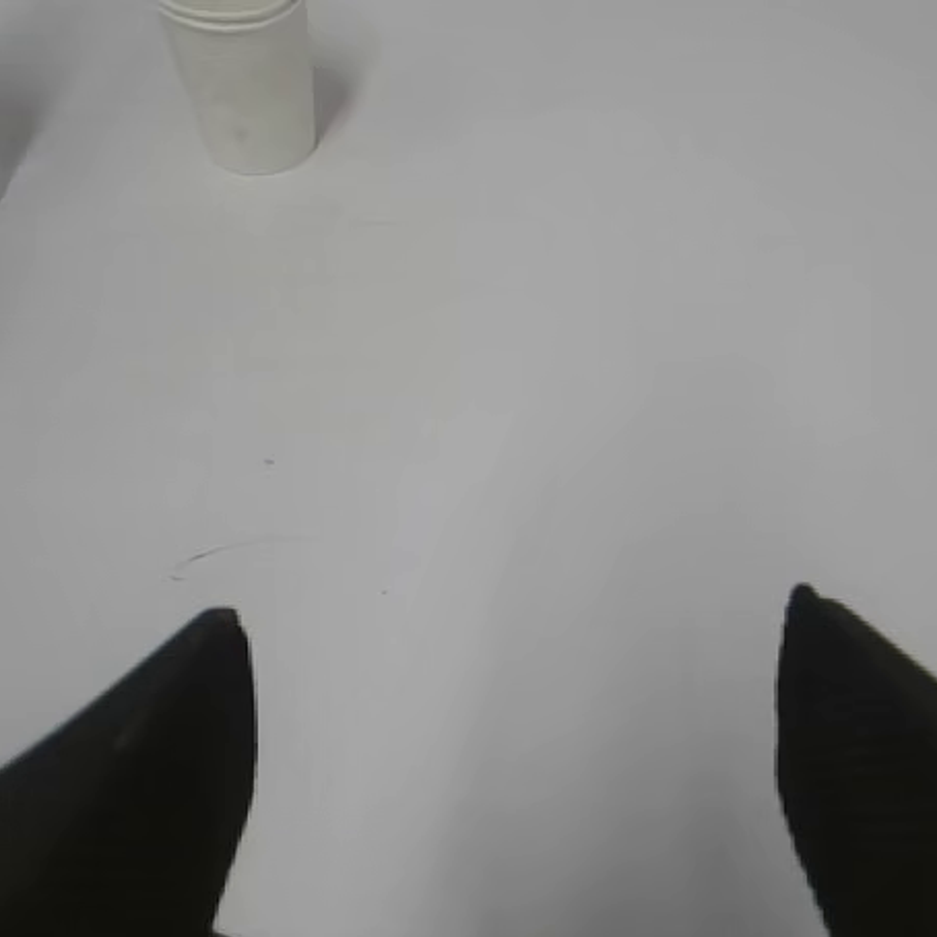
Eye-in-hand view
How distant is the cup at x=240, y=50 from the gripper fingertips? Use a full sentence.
The distance separating the cup at x=240, y=50 from the fingertips is 16.0 inches.
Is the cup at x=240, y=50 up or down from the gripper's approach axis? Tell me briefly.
It's up.
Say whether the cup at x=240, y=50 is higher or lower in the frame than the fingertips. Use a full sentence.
In the frame, the cup at x=240, y=50 appears higher than the fingertips.
